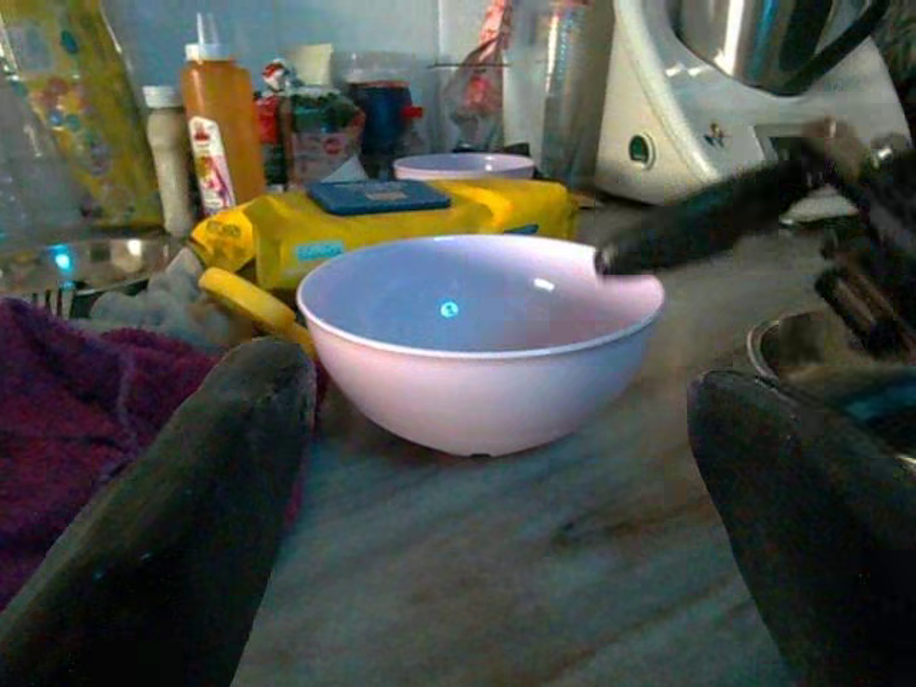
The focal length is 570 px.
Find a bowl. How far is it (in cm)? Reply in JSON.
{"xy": [481, 337], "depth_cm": 28.3}
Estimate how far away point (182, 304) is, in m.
0.29
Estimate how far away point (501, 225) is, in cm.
39.3
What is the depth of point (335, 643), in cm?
15.6
